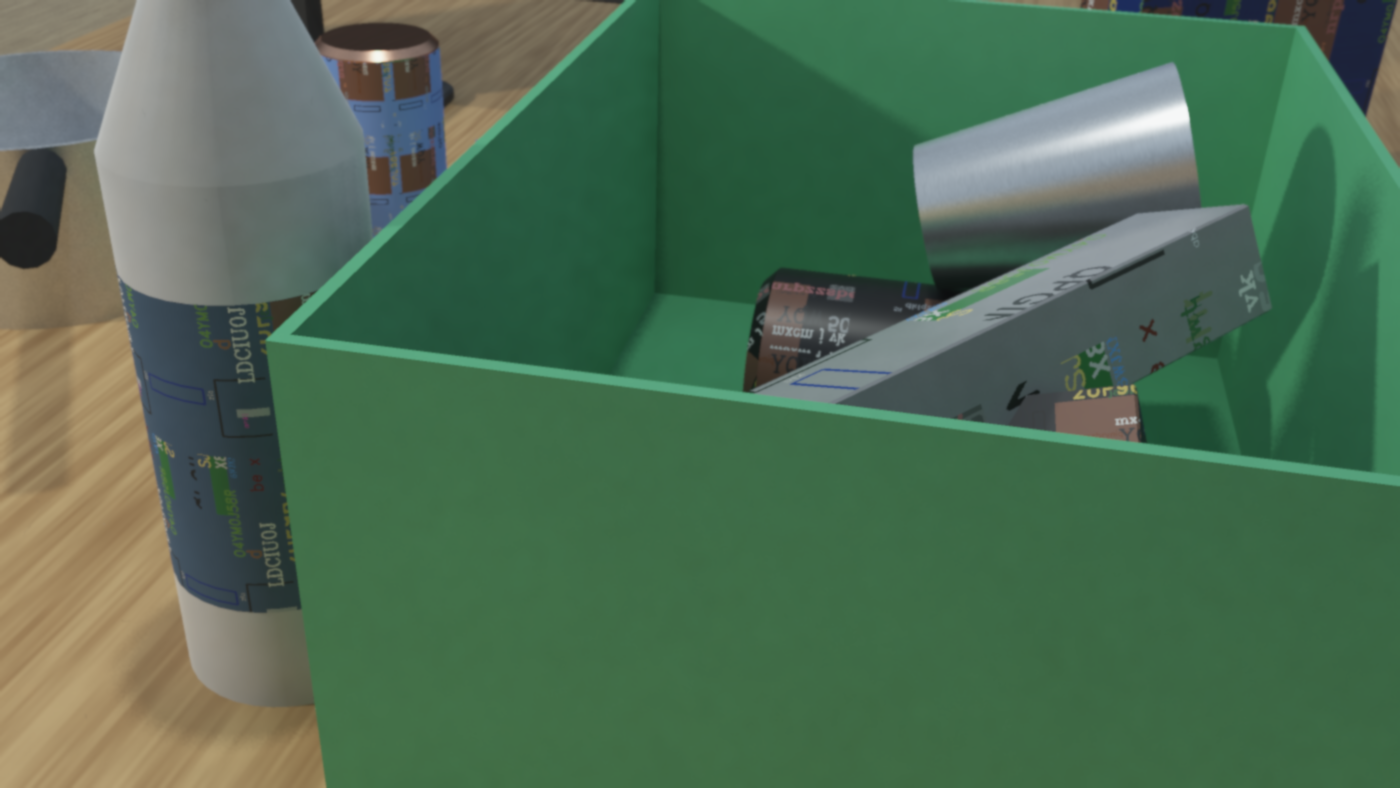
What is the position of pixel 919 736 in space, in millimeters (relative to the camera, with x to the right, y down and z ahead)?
(55, 86, 352)

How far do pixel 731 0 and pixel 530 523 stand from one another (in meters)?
0.398

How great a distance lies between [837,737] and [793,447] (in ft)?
0.281

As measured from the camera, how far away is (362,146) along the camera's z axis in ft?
1.372

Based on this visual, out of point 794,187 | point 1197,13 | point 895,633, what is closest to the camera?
point 895,633

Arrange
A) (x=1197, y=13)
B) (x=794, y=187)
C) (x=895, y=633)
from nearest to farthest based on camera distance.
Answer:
(x=895, y=633) → (x=794, y=187) → (x=1197, y=13)

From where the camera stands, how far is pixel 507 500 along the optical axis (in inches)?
13.50

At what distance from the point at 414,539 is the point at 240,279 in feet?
0.326

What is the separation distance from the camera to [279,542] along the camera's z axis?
0.441 meters

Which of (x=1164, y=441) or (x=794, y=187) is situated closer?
(x=1164, y=441)

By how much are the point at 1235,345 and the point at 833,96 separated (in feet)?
0.742

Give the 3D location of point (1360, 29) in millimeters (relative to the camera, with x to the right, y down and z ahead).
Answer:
(411, -227, 874)

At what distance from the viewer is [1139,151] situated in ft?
1.668

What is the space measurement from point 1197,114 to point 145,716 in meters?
0.513

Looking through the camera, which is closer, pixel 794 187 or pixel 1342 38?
pixel 794 187

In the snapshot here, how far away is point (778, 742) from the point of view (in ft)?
1.189

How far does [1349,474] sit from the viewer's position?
0.974 ft

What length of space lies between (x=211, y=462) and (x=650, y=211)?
0.338 meters

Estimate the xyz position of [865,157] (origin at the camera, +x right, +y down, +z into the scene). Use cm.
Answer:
(8.2, -11.7, 69.5)

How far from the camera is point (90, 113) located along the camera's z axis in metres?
0.818

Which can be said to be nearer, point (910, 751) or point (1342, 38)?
point (910, 751)

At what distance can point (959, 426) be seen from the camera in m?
0.310

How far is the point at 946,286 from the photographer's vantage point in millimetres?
560
